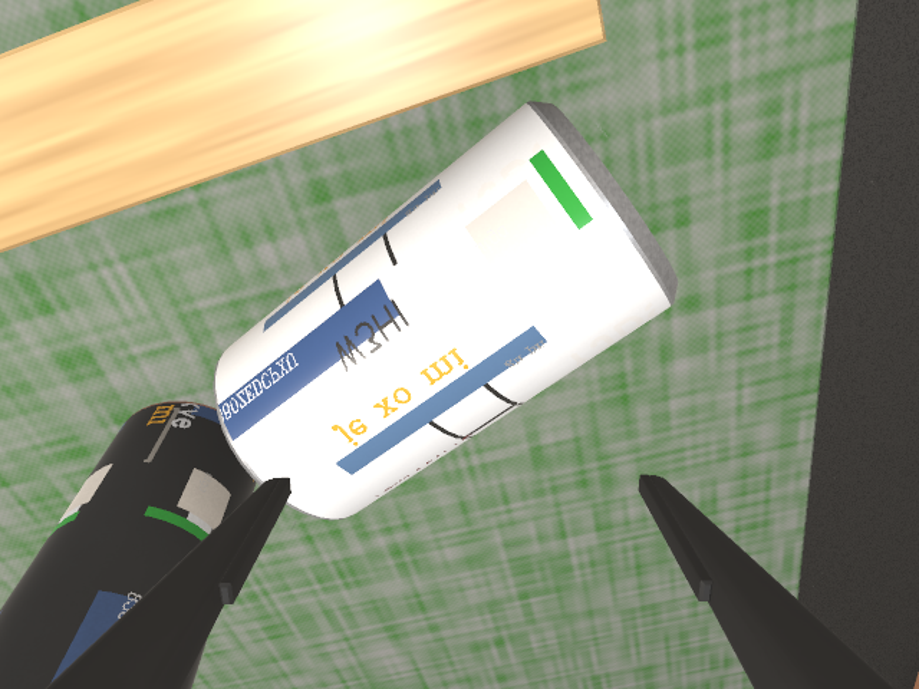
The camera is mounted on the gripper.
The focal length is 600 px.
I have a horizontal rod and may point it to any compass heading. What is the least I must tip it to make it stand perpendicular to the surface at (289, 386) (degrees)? 48°.
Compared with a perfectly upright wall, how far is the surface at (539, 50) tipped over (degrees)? 90°.
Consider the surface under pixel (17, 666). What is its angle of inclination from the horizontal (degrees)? 90°.
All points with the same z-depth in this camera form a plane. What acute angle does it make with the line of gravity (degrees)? 59°.
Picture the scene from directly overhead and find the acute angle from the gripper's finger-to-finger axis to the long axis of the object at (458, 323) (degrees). 38°.
